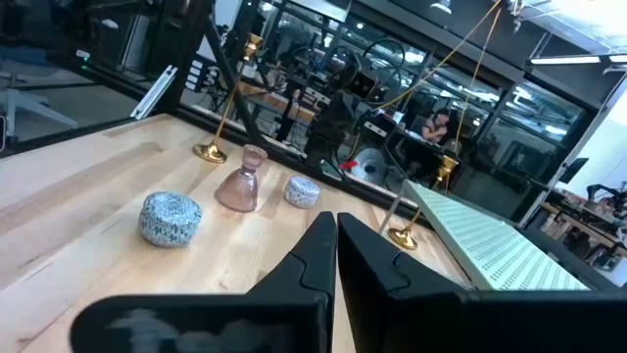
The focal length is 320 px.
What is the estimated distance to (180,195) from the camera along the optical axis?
37.1 centimetres

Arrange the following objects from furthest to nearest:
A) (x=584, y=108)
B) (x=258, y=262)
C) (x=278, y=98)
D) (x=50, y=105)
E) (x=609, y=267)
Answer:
(x=584, y=108) → (x=609, y=267) → (x=278, y=98) → (x=50, y=105) → (x=258, y=262)

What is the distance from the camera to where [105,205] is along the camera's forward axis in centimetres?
36.4

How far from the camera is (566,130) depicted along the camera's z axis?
3342mm

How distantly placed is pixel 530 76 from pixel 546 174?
3.485ft

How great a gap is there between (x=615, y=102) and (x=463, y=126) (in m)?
1.435

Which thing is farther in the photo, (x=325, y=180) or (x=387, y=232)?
(x=325, y=180)

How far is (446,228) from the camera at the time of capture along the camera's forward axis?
0.376 meters

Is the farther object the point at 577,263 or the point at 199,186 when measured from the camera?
the point at 577,263

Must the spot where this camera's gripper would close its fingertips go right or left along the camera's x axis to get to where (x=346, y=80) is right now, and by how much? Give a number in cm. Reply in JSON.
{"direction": "right", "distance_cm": 5.4}

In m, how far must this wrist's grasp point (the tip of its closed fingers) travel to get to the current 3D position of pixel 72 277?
0.271

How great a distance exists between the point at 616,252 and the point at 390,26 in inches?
107.73

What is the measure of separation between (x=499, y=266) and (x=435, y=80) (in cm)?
343.2

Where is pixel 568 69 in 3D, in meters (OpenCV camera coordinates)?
(2.630, -1.099, 3.230)

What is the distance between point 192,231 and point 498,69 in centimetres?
379.9

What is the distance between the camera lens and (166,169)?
0.504m

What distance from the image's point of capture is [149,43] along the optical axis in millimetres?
788

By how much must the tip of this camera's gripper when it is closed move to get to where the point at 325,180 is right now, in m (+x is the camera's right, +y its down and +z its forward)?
(0.021, -0.007, 0.672)

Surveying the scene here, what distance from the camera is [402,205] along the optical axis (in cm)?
83.5

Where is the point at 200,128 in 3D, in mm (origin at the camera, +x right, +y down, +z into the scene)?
(-265, -111, 749)

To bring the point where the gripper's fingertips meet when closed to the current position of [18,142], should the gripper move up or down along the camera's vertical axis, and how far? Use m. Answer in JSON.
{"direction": "up", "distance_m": 0.060}

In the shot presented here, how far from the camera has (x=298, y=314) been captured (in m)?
0.033

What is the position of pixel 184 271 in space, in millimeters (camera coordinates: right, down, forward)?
(-131, 97, 325)

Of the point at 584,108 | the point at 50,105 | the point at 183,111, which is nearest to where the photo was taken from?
the point at 50,105

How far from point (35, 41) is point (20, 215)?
0.455m

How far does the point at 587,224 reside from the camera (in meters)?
2.487

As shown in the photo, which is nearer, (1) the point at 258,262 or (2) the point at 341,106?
(1) the point at 258,262
